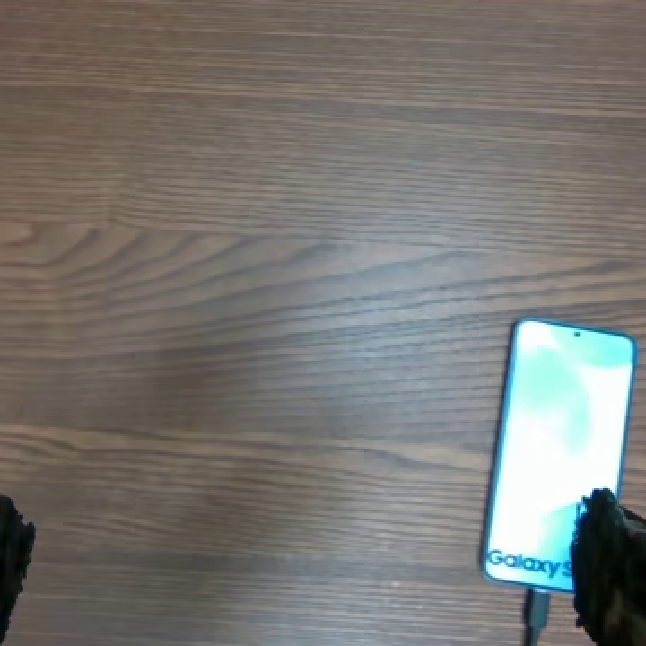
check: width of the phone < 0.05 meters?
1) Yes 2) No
2)
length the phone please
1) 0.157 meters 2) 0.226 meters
1)
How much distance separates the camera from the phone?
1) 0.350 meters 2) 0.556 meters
1)
